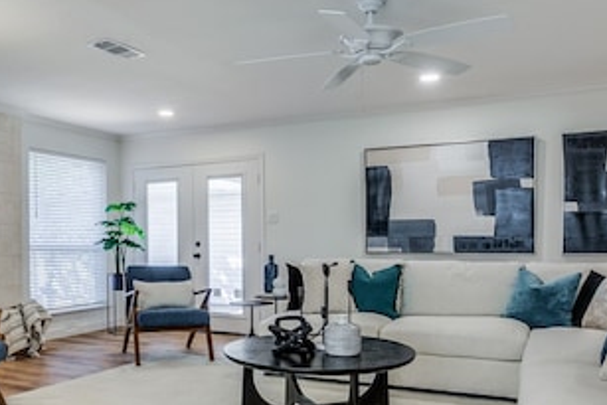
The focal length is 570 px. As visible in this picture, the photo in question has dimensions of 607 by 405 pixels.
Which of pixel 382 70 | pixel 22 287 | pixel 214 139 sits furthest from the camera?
pixel 214 139

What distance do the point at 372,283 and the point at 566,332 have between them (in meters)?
1.47

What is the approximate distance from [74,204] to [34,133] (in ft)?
3.08

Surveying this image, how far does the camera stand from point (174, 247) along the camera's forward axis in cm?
692

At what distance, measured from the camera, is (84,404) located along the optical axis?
11.8ft

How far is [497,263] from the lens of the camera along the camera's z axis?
488 cm

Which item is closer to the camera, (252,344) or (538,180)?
(252,344)

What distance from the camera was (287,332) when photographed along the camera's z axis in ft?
10.7

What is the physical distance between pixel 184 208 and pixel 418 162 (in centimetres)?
283

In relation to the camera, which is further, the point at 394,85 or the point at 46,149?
the point at 46,149

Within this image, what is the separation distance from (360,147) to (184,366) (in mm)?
2884

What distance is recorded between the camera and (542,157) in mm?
5384

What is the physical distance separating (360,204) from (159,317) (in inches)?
94.5

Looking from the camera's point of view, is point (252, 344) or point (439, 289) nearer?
point (252, 344)

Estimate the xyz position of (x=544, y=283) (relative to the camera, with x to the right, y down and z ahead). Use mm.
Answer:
(1832, 636, 4486)

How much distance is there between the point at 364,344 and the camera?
3.43 m

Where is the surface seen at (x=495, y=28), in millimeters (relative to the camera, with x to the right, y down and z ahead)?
(931, -842, 2971)

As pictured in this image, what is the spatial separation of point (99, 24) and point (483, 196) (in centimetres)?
367

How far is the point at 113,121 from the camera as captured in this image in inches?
250

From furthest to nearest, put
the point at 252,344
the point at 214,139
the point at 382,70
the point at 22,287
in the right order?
1. the point at 214,139
2. the point at 22,287
3. the point at 382,70
4. the point at 252,344

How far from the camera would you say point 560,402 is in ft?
6.85

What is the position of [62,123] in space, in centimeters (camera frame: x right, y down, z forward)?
(-274, -88, 636)

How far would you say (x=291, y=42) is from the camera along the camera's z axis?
3.97m
